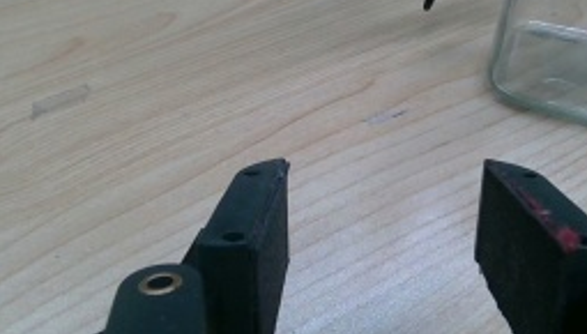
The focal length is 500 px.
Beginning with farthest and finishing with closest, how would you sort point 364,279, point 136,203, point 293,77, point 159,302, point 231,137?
point 293,77
point 231,137
point 136,203
point 364,279
point 159,302

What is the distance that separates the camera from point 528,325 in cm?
8.0

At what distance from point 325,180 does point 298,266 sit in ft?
0.113

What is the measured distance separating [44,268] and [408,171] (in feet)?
0.379

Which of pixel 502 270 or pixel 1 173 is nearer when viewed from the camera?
pixel 502 270

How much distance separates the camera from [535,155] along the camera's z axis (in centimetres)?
17.2

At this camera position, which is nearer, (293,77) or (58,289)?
(58,289)

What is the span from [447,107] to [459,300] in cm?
8.4

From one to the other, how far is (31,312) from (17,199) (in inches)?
1.72

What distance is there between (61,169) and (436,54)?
15.6 centimetres

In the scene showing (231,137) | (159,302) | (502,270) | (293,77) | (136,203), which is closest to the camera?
(159,302)

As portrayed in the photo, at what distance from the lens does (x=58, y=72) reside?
211mm

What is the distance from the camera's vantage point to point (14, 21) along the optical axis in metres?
0.239

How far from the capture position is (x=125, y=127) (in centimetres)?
18.8

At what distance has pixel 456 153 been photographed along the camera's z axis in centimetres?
17.4

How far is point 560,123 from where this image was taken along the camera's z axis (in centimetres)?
18.3

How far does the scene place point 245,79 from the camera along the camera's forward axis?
206 millimetres

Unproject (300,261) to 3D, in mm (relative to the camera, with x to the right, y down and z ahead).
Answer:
(2, 28, 146)

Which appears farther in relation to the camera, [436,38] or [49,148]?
[436,38]

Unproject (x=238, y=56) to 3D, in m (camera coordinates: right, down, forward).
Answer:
(-0.023, -0.047, 0.217)

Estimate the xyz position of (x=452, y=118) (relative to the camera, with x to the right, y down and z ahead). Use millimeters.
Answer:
(61, -19, 187)

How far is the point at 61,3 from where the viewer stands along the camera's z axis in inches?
9.82

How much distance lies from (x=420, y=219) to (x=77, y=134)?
12.5 centimetres
